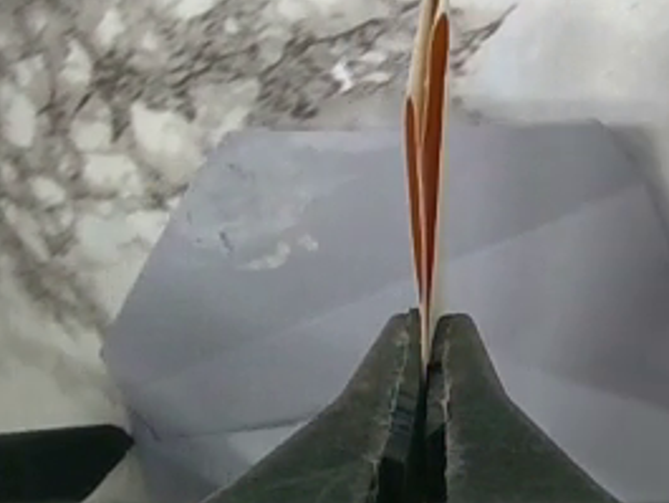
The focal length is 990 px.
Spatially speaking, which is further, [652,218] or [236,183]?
[236,183]

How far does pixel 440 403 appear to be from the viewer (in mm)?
107

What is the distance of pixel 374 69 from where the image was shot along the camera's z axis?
0.874ft

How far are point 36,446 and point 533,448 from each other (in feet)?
0.924

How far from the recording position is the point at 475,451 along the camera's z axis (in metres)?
0.092

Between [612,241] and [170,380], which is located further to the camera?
[170,380]

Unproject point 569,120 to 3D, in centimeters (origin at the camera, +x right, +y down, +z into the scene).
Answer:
(5.5, -3.1, 22.5)

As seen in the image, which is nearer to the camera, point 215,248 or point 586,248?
point 586,248

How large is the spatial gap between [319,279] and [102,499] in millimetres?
141

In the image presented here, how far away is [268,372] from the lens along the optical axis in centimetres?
30.8

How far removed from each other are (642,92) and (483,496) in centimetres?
15.2

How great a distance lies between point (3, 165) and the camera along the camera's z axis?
1.345 feet

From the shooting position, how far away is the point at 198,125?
0.321 m

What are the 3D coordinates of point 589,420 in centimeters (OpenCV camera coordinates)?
(6.0, 4.0, 23.0)

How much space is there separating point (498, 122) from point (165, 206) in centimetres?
13.8

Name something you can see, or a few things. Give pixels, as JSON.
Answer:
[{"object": "letter", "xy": [425, 102]}]

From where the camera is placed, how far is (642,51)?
0.210 metres

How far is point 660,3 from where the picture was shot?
0.206 metres
